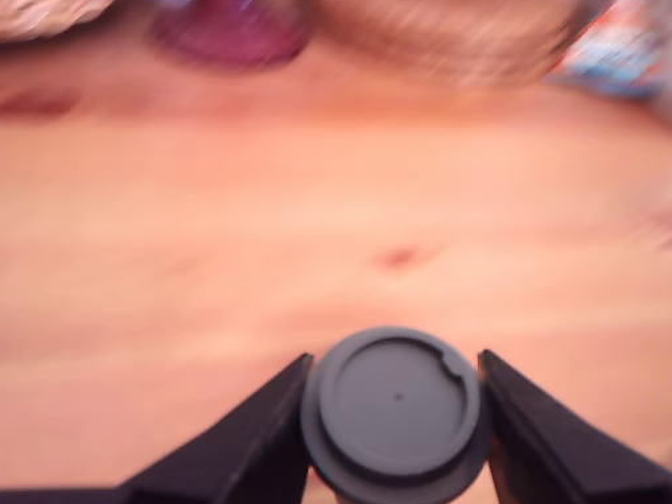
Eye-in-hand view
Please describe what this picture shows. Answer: A gripper holds a small round object above a wooden surface, with several blurred items in the background.
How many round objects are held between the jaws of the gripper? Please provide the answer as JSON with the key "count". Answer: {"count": 1}
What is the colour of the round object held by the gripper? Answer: Dark grey
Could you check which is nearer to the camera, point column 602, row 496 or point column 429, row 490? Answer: point column 602, row 496
